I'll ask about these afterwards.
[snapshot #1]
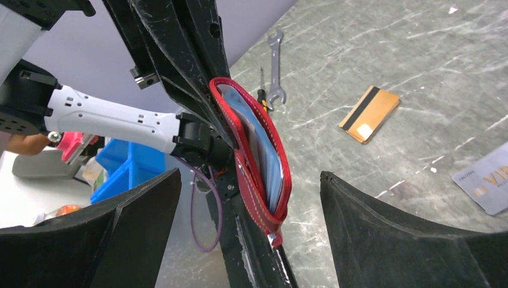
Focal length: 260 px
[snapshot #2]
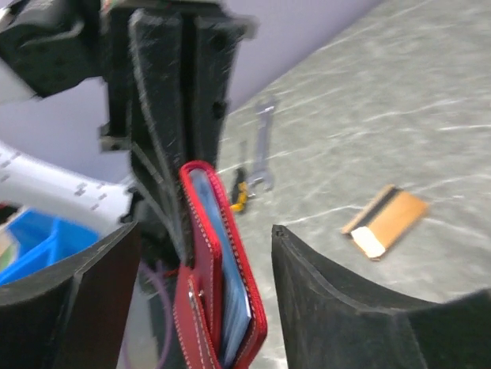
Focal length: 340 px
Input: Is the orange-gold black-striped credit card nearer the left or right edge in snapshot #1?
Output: Right.
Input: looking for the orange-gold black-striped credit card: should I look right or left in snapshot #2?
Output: Right.
